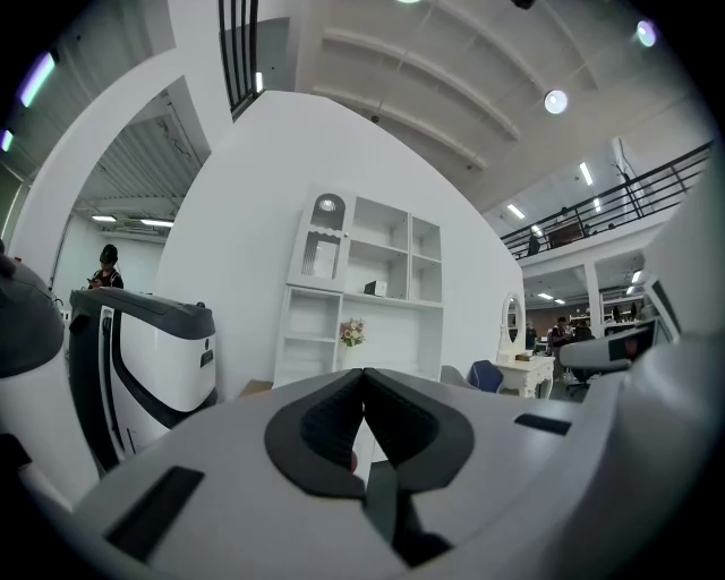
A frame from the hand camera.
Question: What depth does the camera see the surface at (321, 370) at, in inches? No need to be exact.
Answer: about 39 inches

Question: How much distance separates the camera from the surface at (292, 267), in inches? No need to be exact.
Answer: about 33 inches

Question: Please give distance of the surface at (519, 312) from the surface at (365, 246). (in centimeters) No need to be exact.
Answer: about 237 centimeters

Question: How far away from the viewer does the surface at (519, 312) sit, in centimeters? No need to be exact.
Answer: about 185 centimeters

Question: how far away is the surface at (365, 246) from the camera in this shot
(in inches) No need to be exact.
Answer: about 41 inches

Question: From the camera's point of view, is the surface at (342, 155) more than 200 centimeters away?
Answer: no

